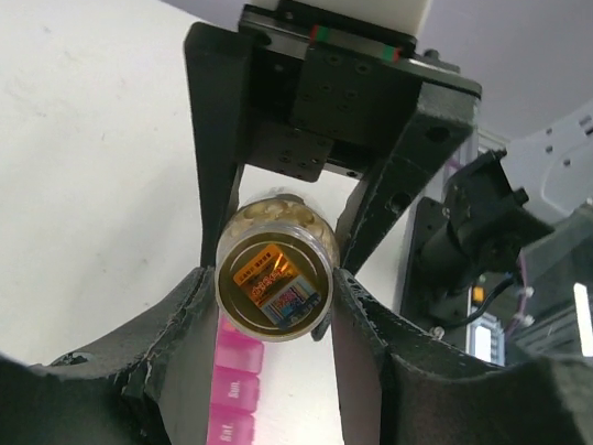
From the lens, the spot at pixel x=120, y=297 is about 353 millimetres away.
Of the spot at pixel x=151, y=30 and the spot at pixel x=289, y=185, nearest the camera position is the spot at pixel x=289, y=185.
Of the spot at pixel x=268, y=230 and the spot at pixel x=584, y=333, the camera is farther from the spot at pixel x=584, y=333.
The z-distance from the camera to the spot at pixel x=348, y=121 is 171 millimetres.
The depth at the spot at pixel x=439, y=108 is 140 millimetres.
The distance of the spot at pixel x=268, y=230 from the spot at pixel x=584, y=333 is about 542 millimetres.
